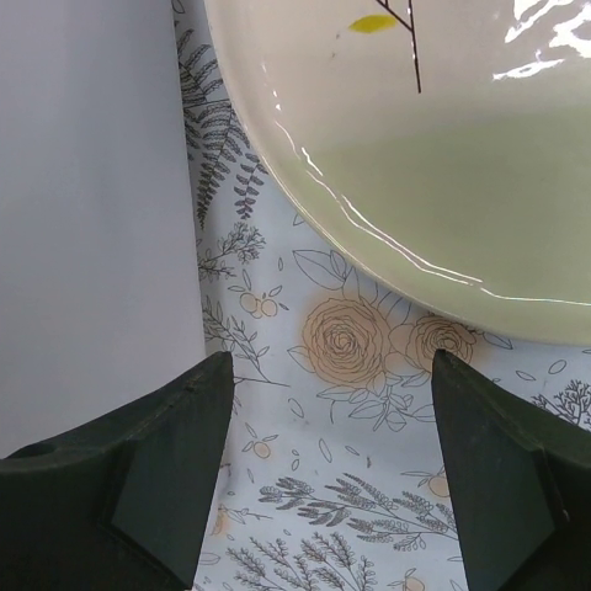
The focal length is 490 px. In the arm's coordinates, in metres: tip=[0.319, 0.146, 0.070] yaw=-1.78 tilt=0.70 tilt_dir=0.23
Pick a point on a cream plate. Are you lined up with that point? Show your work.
Cream plate: at (539, 196)
Where the gripper would land if lowered straight down: (380, 314)
Error right in the picture ≈ 0.056 m
Error up in the picture ≈ 0.051 m
Picture right, in the arm's axes = (cos(yaw), sin(yaw)) = (cos(-1.78), sin(-1.78)) = (-0.208, -0.978)
Picture up, in the arm's axes = (-sin(yaw), cos(yaw)) = (0.978, -0.208)
Move = error right × picture right + error up × picture up = 0.056 × (-0.208, -0.978) + 0.051 × (0.978, -0.208) = (0.038, -0.065) m
New position = tip + move = (0.319, 0.146) + (0.038, -0.065) = (0.357, 0.081) m
Distance to move = √(0.038² + (-0.065)²) = 0.075 m
Lined up (within 0.02 m)? 0.075 ≥ 0.02, so no
